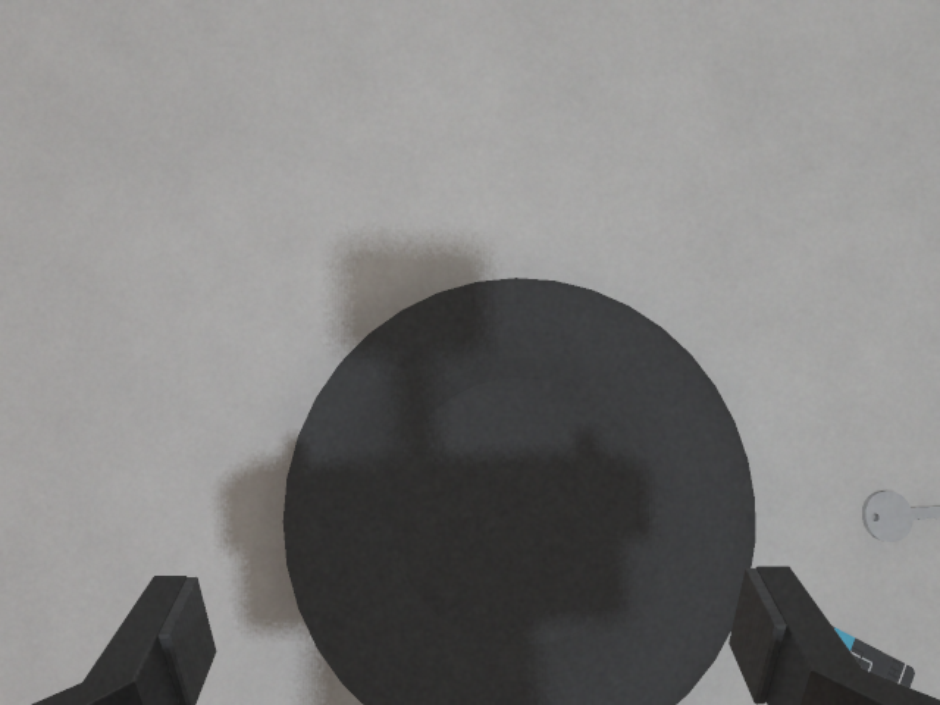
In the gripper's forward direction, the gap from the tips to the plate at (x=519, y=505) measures 15 cm.
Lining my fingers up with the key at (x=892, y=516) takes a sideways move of 21 cm to the right.
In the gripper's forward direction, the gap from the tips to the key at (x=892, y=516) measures 16 cm.
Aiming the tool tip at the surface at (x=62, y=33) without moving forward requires 20 cm to the left and 10 cm up.
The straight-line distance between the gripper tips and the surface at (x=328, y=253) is 23 cm.
